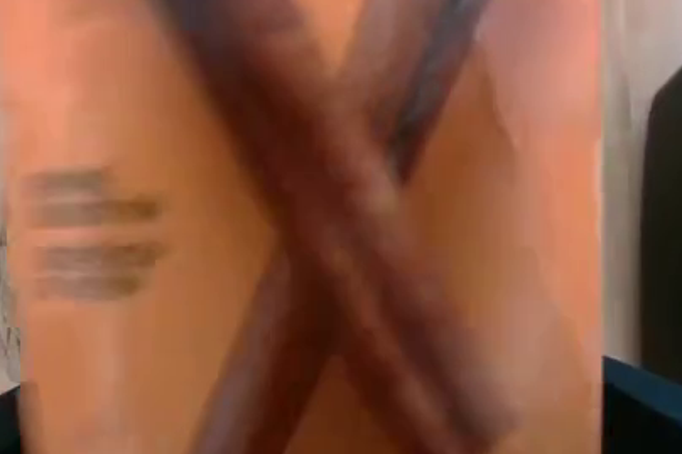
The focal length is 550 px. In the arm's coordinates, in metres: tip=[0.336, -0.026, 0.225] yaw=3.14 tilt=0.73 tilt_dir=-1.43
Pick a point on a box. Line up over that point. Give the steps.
Box: at (308, 254)
Going straight down, the gripper lands at: (342, 350)
Offset right in the image ~ -0.002 m
Offset up in the image ~ 0.000 m
Image right, in the arm's axes = (cos(yaw), sin(yaw)) = (cos(3.14), sin(3.14)) = (-1.000, 0.002)
Image up, in the arm's axes = (-sin(yaw), cos(yaw)) = (-0.002, -1.000)
Move = offset right * image right + offset up * image up = -0.002 * (-1.000, 0.002) + 0.000 * (-0.002, -1.000) = (0.002, 0.000) m
Goal = tip + move = (0.336, -0.026) + (0.002, 0.000) = (0.338, -0.026) m
Length of the move = sqrt(0.002**2 + 0.000**2) = 0.002 m
Already lined up (within 0.02 m)? 0.002 < 0.02, so yes
